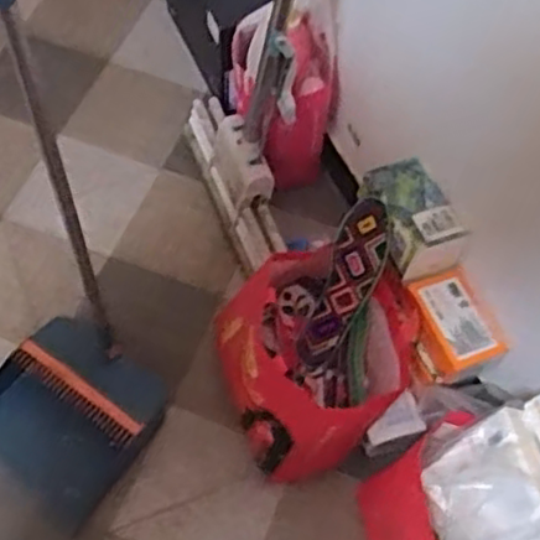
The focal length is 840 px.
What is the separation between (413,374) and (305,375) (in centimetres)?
17.1

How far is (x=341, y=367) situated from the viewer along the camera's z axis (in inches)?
48.48

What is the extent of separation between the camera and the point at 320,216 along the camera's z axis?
5.313 ft

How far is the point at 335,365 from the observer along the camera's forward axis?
1232 mm

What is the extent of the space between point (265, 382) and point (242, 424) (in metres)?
0.166

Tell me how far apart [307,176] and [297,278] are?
38.8 centimetres

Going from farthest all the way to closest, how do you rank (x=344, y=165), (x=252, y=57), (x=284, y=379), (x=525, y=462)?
(x=344, y=165)
(x=252, y=57)
(x=284, y=379)
(x=525, y=462)

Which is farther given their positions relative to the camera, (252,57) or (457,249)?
(252,57)

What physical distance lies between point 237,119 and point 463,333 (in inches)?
20.86

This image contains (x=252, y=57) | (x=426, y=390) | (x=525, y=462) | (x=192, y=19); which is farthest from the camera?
(x=192, y=19)

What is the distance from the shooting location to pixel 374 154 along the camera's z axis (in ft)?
4.750

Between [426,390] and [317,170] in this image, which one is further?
[317,170]

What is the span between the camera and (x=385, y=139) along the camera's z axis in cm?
140.2

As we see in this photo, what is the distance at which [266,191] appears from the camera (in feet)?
4.550

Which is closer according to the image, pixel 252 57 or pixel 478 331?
pixel 478 331

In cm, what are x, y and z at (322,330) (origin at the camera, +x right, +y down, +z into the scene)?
(7.8, 9.0, 124.8)

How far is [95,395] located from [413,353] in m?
0.479

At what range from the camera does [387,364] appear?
129.2 centimetres

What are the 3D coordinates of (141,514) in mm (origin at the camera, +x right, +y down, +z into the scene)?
(-188, 358, 1219)

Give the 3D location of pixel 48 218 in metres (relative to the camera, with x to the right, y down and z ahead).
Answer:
(-0.453, -0.105, 1.701)

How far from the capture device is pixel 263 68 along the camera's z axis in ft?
4.178

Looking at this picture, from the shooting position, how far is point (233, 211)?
1.433 meters

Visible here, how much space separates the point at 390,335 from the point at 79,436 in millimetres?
496
